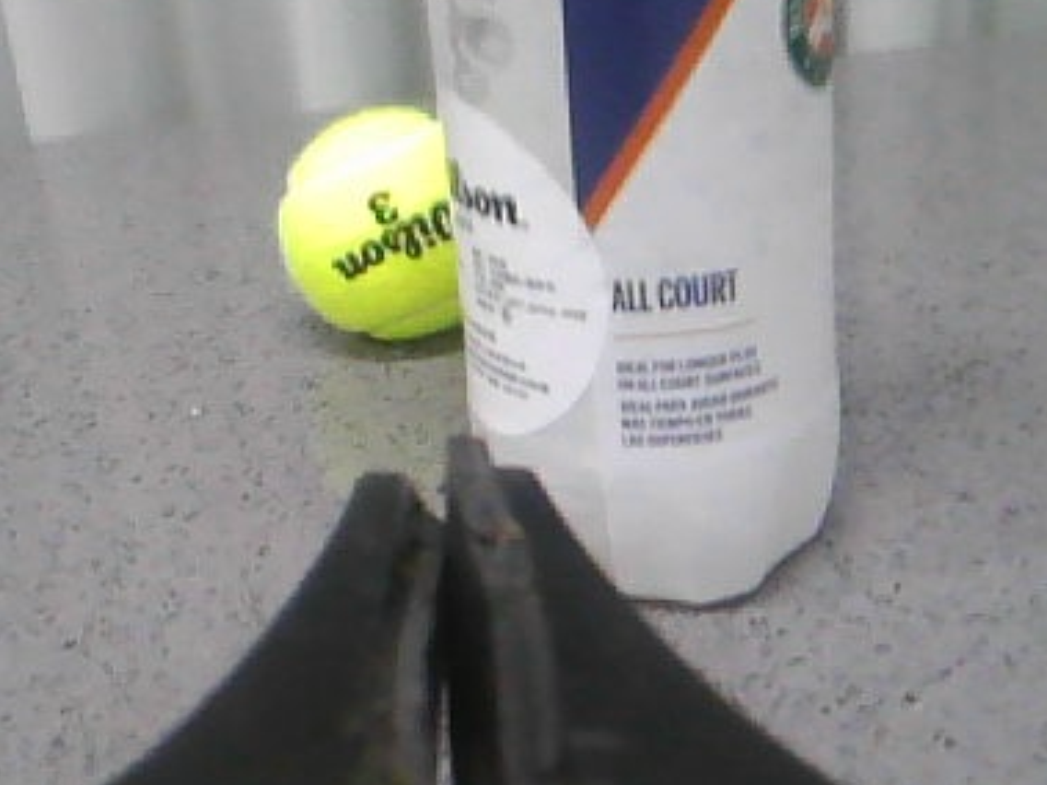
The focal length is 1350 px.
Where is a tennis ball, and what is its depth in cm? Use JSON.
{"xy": [366, 230], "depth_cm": 36.6}
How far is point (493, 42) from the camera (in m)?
0.23
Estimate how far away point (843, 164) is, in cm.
50.4
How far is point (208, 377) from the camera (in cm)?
39.1
